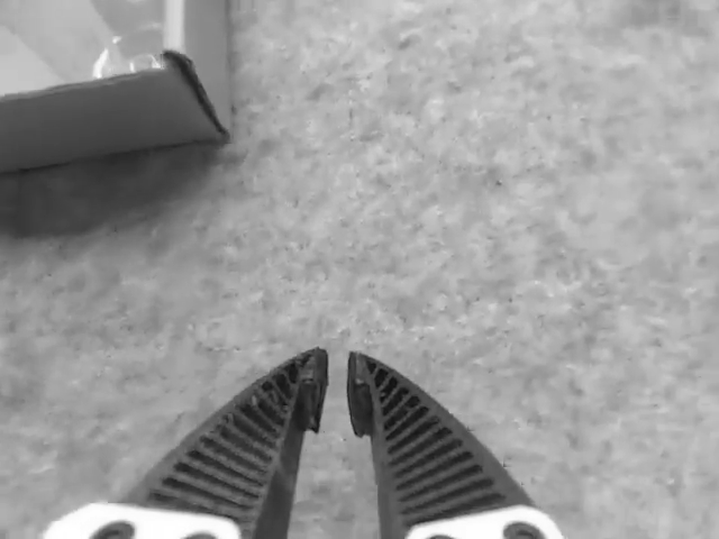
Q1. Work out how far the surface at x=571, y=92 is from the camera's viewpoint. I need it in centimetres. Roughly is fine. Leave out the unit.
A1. 16

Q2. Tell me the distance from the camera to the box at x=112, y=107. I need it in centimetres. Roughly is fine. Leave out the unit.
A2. 14

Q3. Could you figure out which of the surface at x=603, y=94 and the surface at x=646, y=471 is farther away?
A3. surface at x=603, y=94

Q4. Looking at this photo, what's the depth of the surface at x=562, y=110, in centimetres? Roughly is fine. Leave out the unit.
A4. 16

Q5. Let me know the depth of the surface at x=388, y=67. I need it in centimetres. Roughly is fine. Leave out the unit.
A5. 17

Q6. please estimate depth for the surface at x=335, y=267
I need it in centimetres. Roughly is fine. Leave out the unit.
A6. 15

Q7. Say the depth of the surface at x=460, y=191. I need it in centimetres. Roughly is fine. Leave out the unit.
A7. 15

